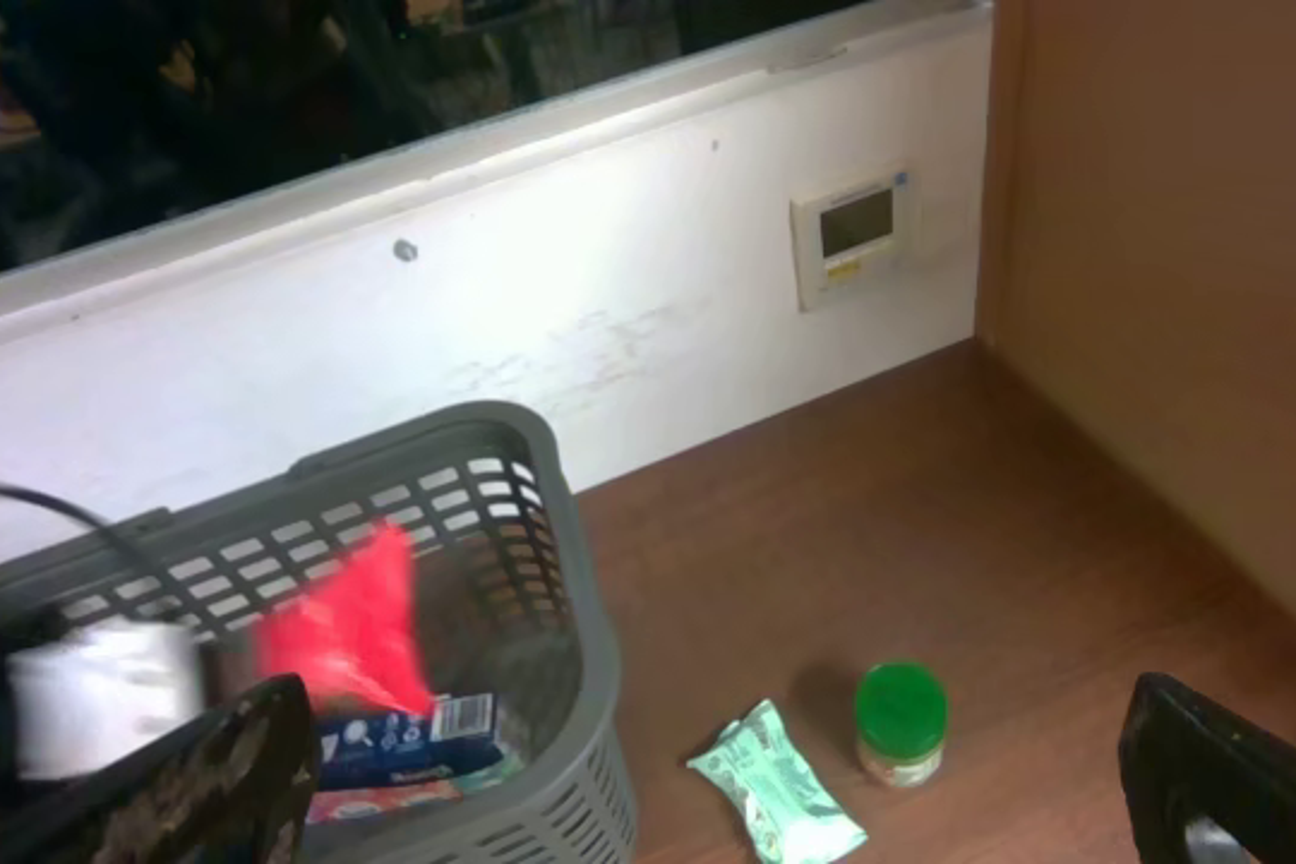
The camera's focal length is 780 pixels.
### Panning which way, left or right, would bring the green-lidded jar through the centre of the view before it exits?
Right.

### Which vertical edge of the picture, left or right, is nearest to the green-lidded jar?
Right.

